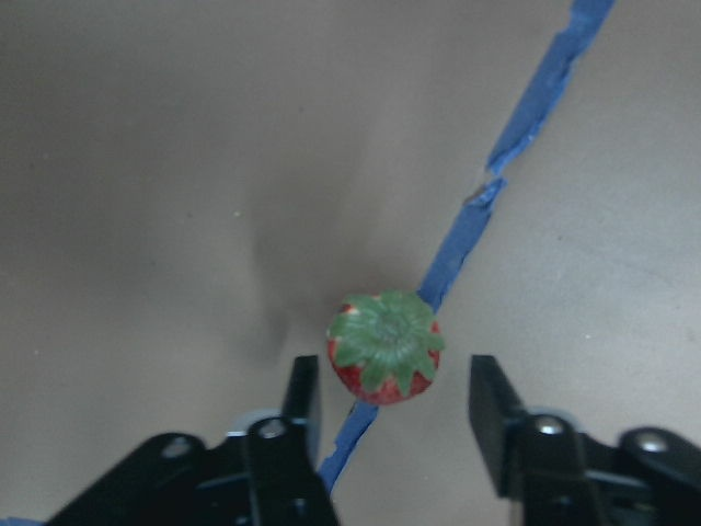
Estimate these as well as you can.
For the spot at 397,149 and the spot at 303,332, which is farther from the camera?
spot at 303,332
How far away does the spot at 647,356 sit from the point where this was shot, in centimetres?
18.4
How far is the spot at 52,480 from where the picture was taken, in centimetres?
17.0
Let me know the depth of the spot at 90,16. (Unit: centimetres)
10.7
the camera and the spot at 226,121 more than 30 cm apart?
no
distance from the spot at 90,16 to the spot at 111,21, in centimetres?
0.4
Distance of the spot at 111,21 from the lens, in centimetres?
10.8
